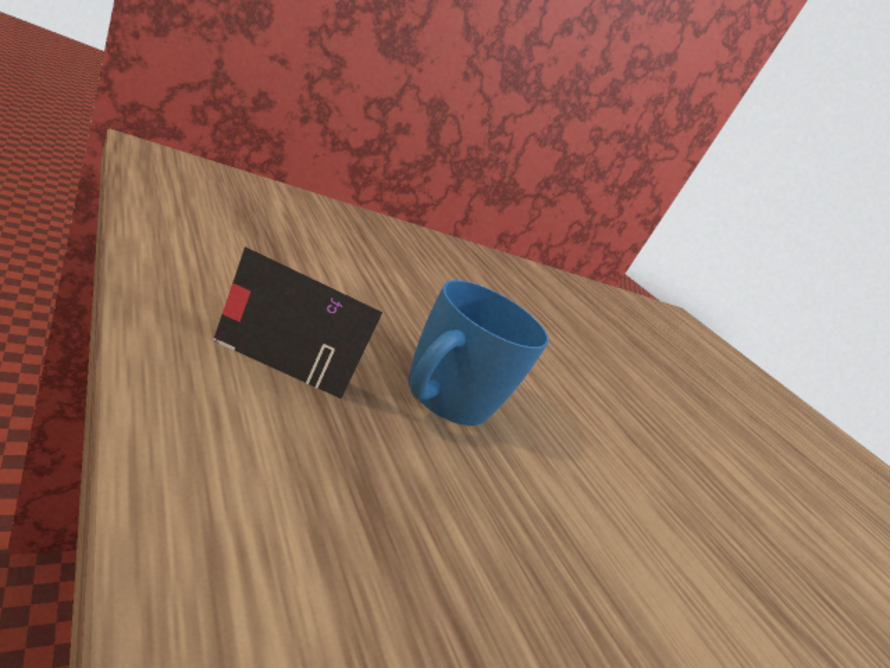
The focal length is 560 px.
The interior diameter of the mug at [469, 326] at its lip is 72 millimetres.
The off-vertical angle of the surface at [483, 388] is 6 deg.
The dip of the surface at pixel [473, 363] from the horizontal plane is 87 deg.
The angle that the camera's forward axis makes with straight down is 66 deg.
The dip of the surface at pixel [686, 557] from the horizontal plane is 0 deg.
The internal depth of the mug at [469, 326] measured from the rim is 64 millimetres.
